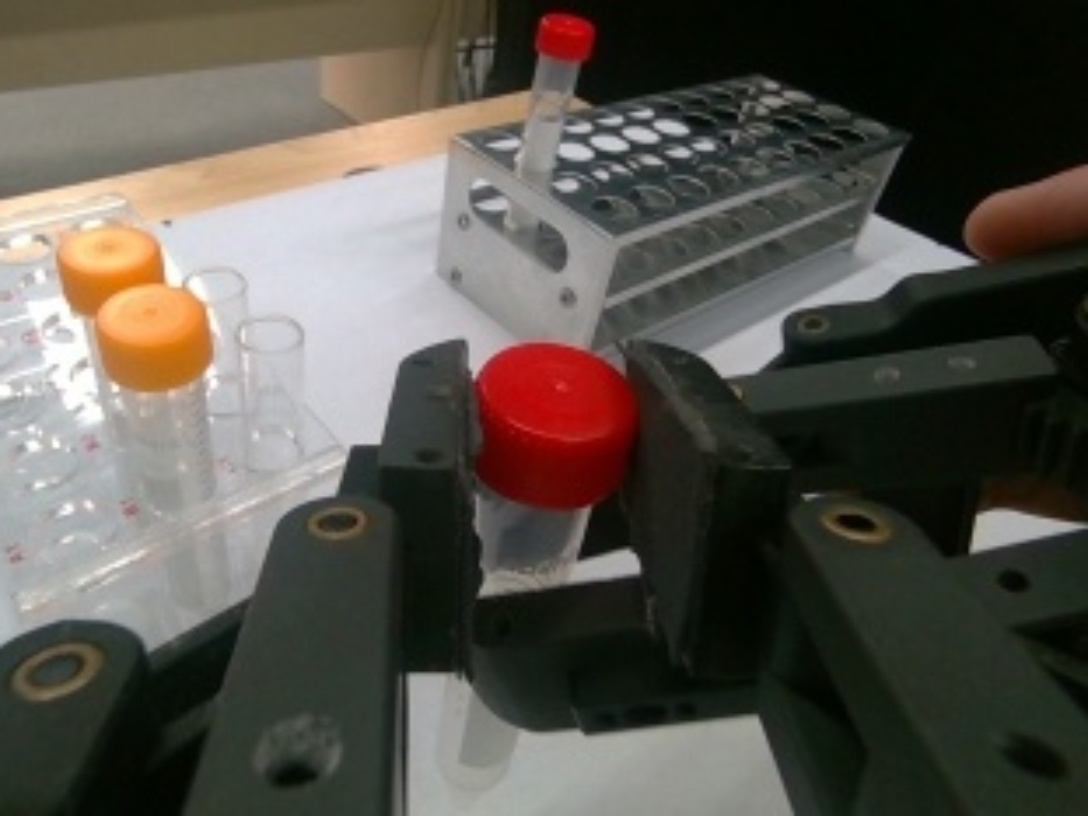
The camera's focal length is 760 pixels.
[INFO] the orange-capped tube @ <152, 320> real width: 0.019 m.
